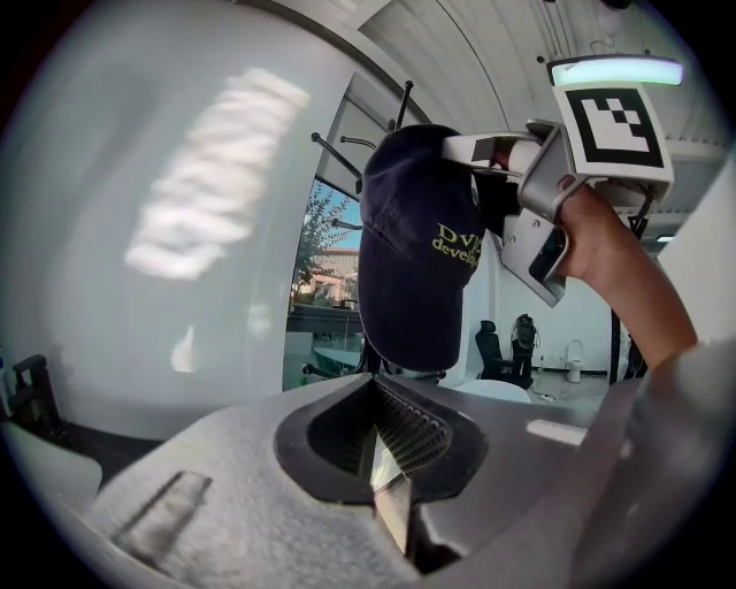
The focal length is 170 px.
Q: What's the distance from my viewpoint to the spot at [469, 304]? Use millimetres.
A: ~1609 mm
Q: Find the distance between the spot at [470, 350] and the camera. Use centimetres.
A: ~187.4 cm
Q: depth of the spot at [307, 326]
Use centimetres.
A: ~77.1 cm
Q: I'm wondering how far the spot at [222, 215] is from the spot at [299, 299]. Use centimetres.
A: ~48.4 cm
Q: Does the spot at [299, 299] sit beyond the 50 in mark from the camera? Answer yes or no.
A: no
